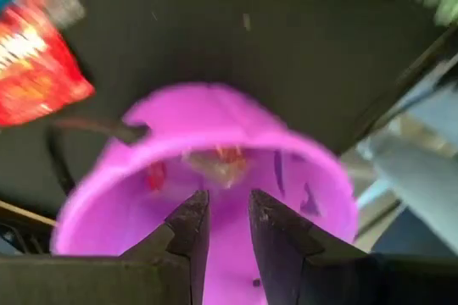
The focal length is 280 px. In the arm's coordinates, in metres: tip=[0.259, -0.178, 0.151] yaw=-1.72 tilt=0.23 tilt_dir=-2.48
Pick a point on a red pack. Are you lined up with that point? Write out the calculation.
Red pack: at (12, 58)
Spot straight below the gripper: (189, 91)
Offset right in the picture ≈ -0.133 m
Offset up in the picture ≈ 0.037 m
Picture right, in the arm's axes = (cos(yaw), sin(yaw)) = (cos(-1.72), sin(-1.72)) = (-0.149, -0.989)
Picture up, in the arm's axes = (-sin(yaw), cos(yaw)) = (0.989, -0.149)
Move = offset right · picture right + offset up · picture up = -0.133 · (-0.149, -0.989) + 0.037 · (0.989, -0.149) = (0.056, 0.126) m
New position = tip + move = (0.259, -0.178) + (0.056, 0.126) = (0.315, -0.052) m
Length of the move = √(0.056² + 0.126²) = 0.138 m
Lined up (within 0.02 m)? 0.138 ≥ 0.02, so no
